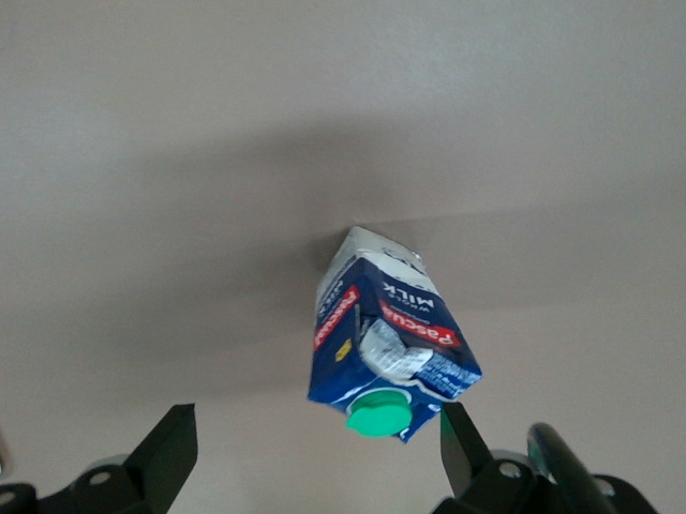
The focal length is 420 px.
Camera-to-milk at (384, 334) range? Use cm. It's about 20.1cm away.
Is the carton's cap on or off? It is on.
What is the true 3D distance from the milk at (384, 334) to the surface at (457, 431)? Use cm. Approximately 7.9cm.
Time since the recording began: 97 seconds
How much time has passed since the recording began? 97 seconds
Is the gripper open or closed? The gripper is open, with its two fingers apart.
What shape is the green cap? The green cap is round.
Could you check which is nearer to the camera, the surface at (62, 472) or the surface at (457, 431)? The surface at (457, 431).
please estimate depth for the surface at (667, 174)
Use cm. Close to 35.9cm.
